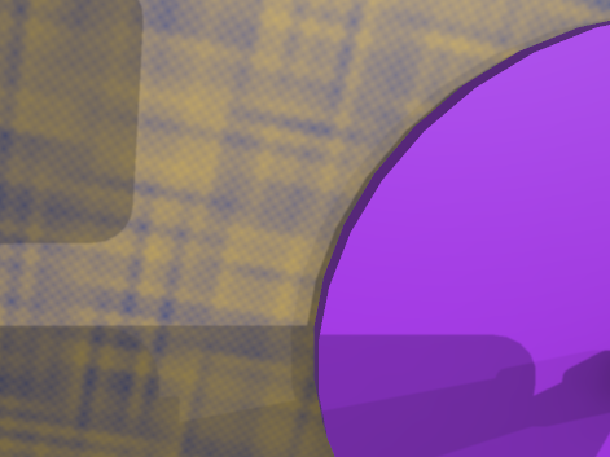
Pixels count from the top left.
**On which side, left or right, of the fingers is the coaster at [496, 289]?**
right

**Is the closest approach of the TCP's axis to pixel [104, 34] within 1 in? (Y/N)**
N

**distance from fingertips to pixel [33, 80] in inches? Roughly is fine.**
2

